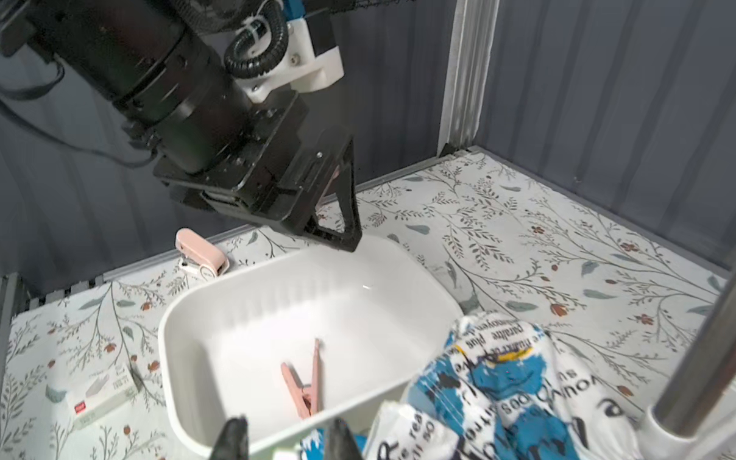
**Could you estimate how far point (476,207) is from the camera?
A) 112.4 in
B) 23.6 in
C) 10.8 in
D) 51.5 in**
B)

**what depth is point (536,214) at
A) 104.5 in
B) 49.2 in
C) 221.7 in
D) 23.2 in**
D)

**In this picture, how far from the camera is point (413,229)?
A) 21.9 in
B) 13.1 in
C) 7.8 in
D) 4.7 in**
A)

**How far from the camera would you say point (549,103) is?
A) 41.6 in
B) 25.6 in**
B)

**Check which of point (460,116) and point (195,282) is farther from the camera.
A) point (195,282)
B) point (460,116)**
B)

